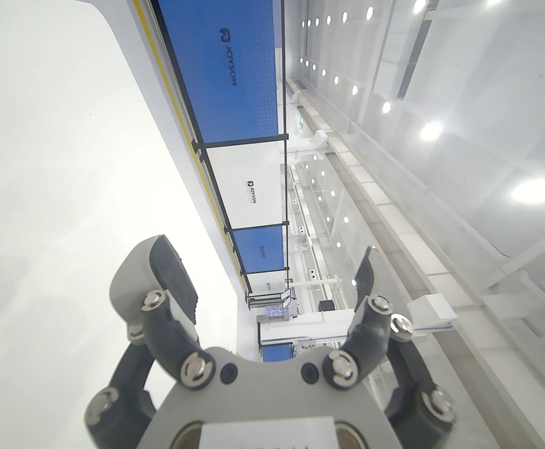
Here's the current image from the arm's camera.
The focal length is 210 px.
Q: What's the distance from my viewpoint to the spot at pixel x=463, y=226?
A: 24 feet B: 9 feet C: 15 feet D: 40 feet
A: B
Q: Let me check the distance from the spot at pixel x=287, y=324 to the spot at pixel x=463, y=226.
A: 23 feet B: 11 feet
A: B
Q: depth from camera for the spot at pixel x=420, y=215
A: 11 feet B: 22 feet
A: A
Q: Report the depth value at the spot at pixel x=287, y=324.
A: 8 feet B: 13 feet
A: B
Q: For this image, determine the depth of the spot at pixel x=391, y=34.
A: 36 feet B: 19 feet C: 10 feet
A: C
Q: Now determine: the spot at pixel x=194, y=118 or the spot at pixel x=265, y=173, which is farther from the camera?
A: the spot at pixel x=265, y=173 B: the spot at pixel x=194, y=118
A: A
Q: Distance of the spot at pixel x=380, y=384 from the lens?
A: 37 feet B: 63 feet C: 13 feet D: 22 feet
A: C
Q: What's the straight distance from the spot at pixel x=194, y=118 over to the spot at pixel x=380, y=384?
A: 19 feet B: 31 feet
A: A
